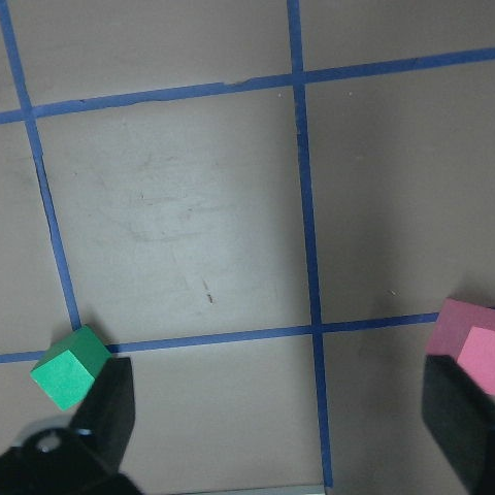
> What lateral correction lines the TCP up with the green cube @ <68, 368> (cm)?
It's 17.6 cm to the left.
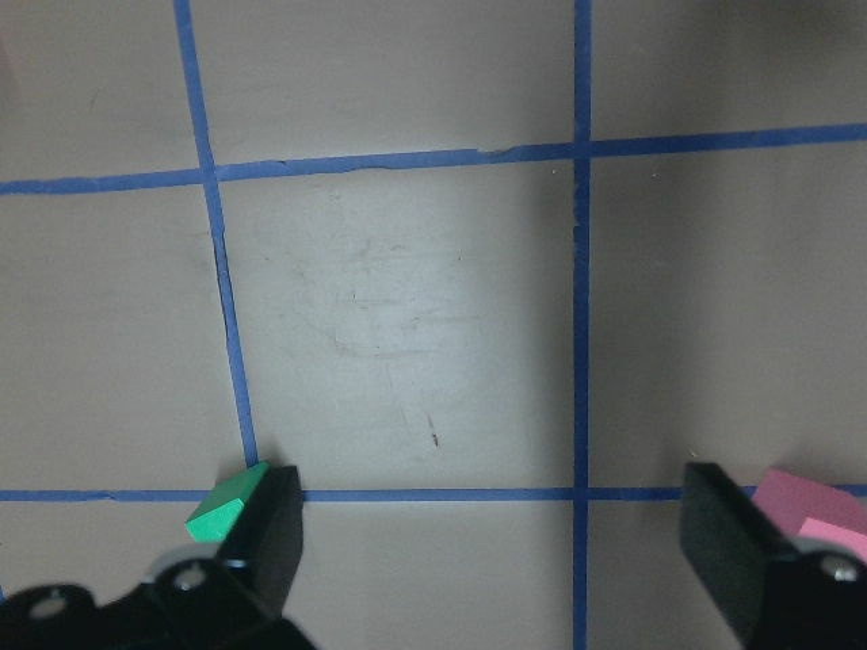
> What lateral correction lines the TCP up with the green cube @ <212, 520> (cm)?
It's 17.2 cm to the left.
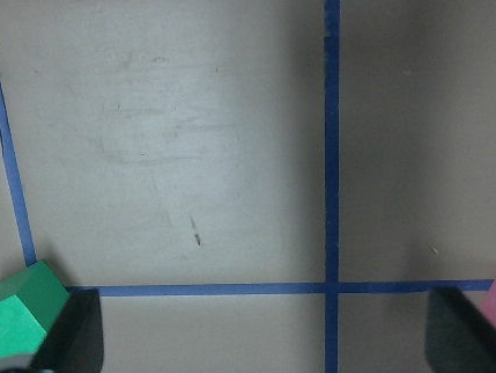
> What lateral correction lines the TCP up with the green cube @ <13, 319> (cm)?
It's 16.9 cm to the left.
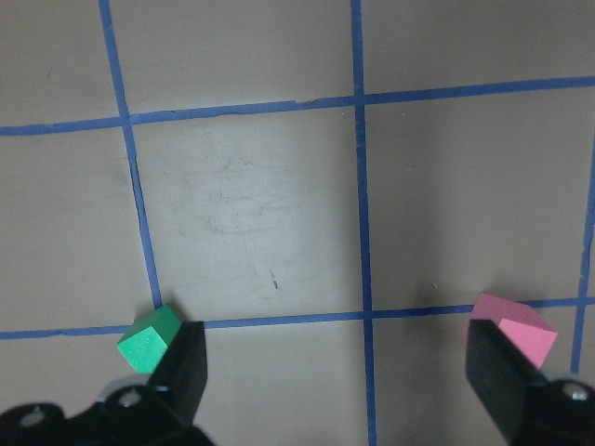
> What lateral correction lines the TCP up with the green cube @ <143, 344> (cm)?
It's 18.6 cm to the left.
